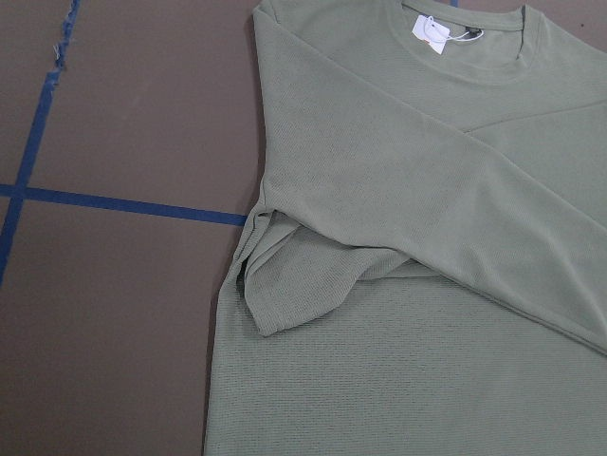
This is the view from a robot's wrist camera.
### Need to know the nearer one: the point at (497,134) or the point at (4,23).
The point at (4,23) is closer to the camera.

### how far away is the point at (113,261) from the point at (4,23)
Best guess: 24.1 cm.

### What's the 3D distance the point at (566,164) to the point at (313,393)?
Best guess: 37.1 cm.

